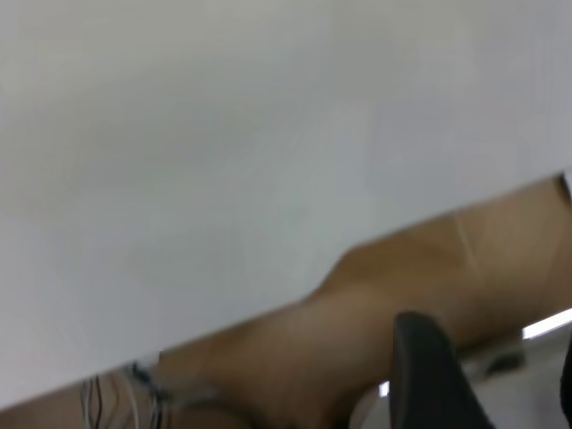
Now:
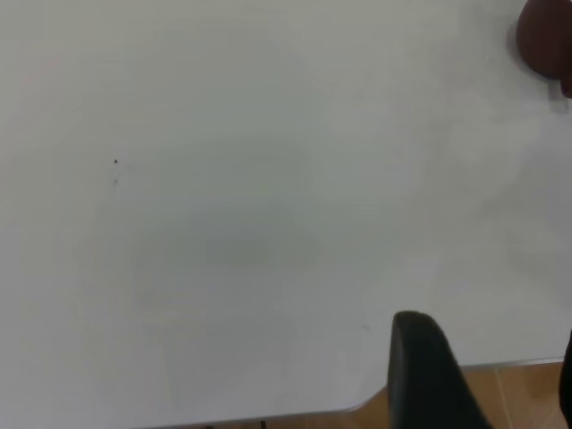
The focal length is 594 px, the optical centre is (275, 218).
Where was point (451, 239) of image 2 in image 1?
[372, 94]
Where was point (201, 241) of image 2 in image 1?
[103, 161]
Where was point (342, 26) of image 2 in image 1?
out of view
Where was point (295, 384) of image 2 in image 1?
[241, 287]
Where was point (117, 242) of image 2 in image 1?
[8, 184]
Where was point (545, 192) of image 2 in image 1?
[461, 15]
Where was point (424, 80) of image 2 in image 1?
out of view
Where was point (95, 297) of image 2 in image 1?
[4, 250]
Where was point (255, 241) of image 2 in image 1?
[163, 147]
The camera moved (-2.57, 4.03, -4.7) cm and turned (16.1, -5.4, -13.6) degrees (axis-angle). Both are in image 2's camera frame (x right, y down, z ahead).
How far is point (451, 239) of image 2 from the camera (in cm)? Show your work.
In image 1: (372, 94)
Lens distortion: small
Corrected for the turn = (372, 94) rotated by (-16.1, 5.4, 13.6) degrees = (436, 294)
Shift in y = 294 - 239 = 55 px
Pixels from centre = 294 - 218 = 76 px
Depth = (focal length * move down - pixels from centre * move ahead) / shift = (594 * 4.03 - 76 * (-4.7)) / 55 = (2393.82 - (-357.2)) / 55 = 2751.02 / 55 = 50.0 cm
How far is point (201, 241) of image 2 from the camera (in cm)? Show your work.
In image 1: (103, 161)
Lens distortion: small
Corrected for the turn = (103, 161) rotated by (-16.1, 5.4, 13.6) degrees = (160, 295)
Shift in y = 295 - 241 = 54 px
Pixels from centre = 295 - 218 = 77 px
Depth = (focal length * move down - pixels from centre * move ahead) / shift = (594 * 4.03 - 77 * (-4.7)) / 54 = (2393.82 - (-361.9)) / 54 = 2755.72 / 54 = 51.0 cm
